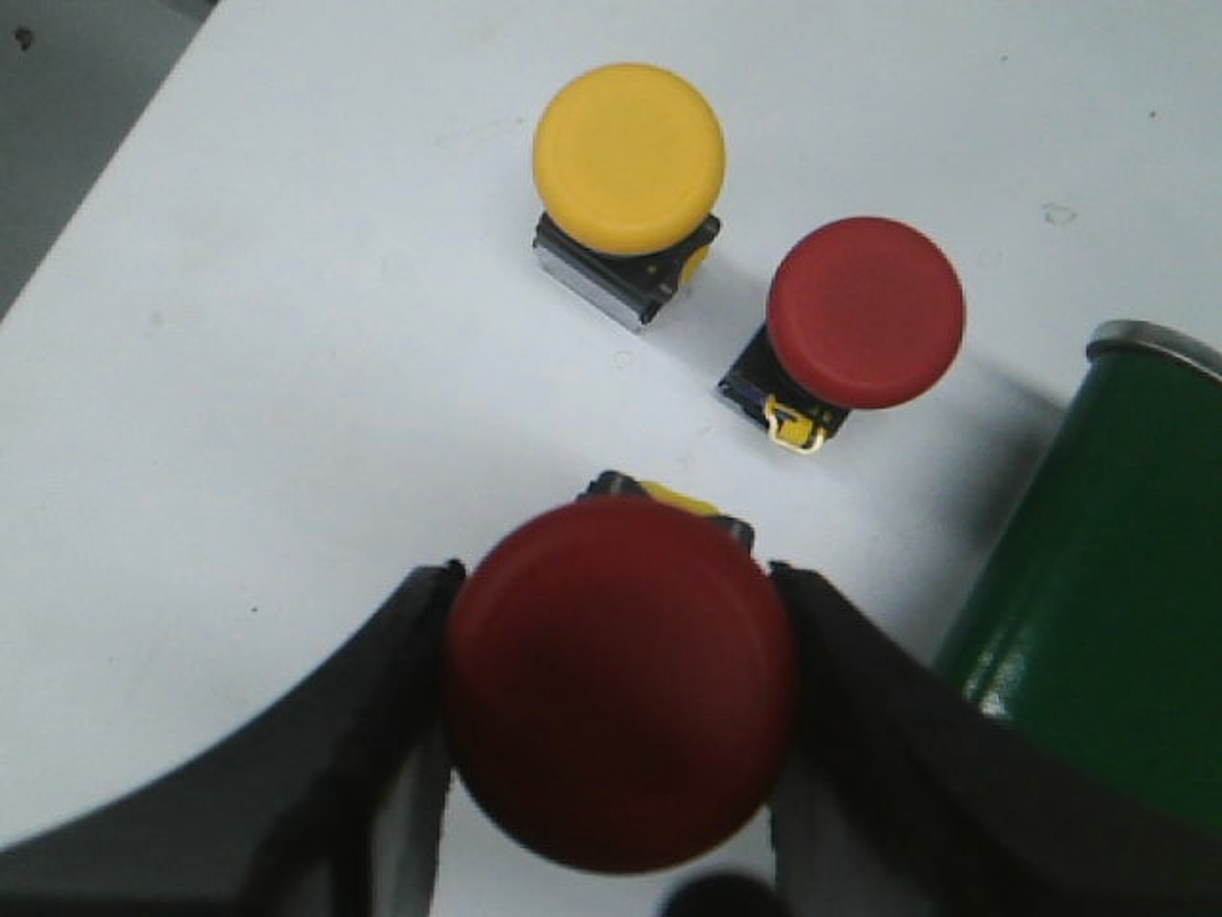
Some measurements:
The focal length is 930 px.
will need to grip the yellow cap, how wide is it
Roughly 37mm.
I'm curious how wide the red button at 867,310 is.
Roughly 38mm.
Could you estimate how far the red button at 867,310 is from the camera?
Roughly 182mm.
